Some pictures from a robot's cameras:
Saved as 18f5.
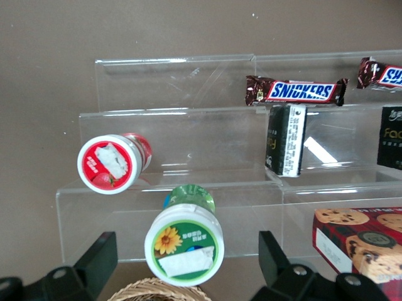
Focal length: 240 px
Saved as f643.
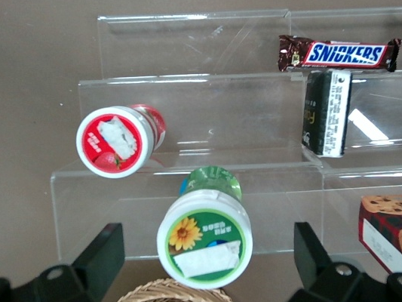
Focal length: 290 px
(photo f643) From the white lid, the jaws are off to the right as seen in the photo.
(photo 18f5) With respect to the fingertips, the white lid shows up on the left side of the frame.
